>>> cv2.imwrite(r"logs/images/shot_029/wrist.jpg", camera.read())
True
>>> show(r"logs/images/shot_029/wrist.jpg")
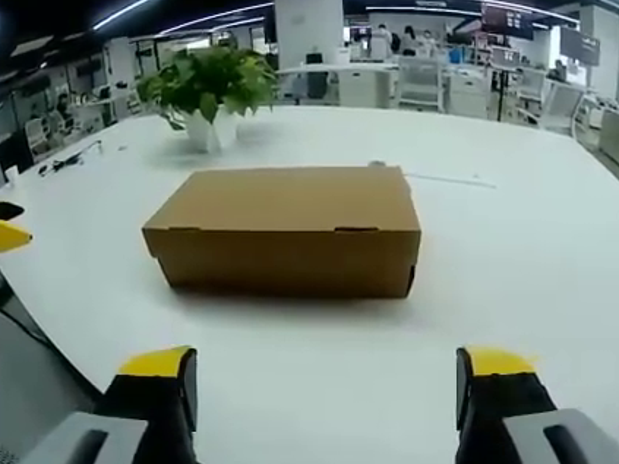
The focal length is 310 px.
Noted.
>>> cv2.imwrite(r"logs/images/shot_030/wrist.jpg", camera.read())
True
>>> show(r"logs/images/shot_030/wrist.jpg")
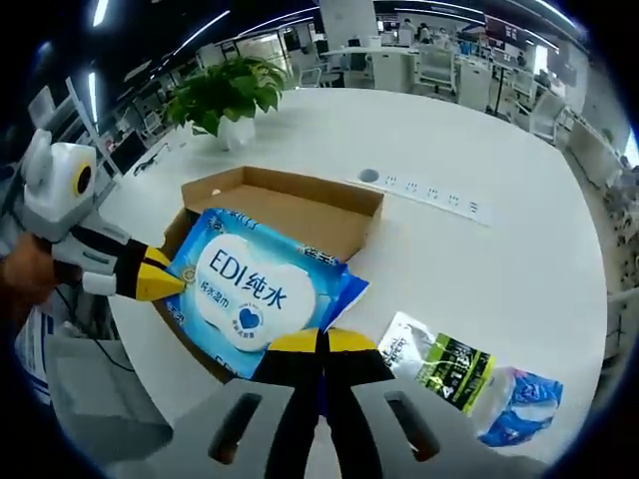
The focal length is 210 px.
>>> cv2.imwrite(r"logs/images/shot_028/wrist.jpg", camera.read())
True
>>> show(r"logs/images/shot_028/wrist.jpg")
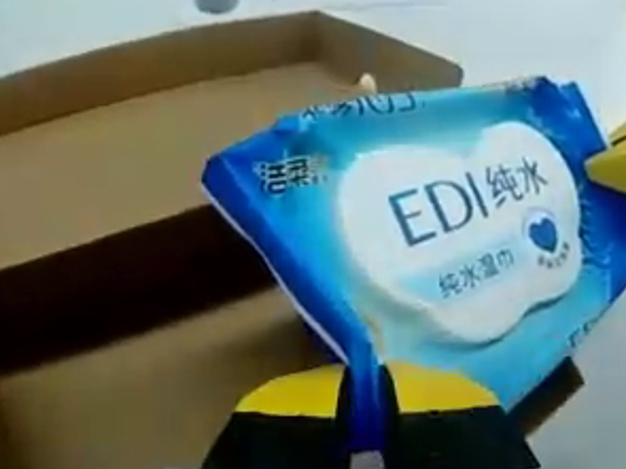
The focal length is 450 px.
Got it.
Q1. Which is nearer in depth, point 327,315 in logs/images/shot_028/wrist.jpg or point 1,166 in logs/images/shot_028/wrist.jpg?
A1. Point 327,315 in logs/images/shot_028/wrist.jpg

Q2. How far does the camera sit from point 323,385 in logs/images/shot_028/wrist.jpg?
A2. Approx. 4.0 in

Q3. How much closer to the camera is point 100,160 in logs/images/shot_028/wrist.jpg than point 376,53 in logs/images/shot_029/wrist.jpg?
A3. 180.6 in

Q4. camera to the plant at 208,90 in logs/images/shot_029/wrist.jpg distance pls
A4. Approx. 26.3 in

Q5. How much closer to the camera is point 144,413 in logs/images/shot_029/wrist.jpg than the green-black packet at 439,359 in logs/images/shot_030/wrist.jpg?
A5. 5.0 in

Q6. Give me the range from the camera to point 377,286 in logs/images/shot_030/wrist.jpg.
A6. Approx. 10.6 in

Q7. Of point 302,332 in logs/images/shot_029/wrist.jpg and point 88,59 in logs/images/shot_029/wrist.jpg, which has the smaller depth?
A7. Point 302,332 in logs/images/shot_029/wrist.jpg

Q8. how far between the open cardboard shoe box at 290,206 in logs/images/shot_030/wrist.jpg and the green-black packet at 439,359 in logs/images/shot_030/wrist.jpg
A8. Approx. 12.7 in

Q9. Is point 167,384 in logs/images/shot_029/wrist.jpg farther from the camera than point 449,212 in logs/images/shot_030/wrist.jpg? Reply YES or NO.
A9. NO

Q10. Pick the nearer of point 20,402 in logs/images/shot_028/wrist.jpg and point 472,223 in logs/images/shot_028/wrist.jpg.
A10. Point 472,223 in logs/images/shot_028/wrist.jpg

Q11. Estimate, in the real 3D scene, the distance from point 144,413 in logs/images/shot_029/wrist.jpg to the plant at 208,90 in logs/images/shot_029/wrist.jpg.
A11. Approx. 29.4 in

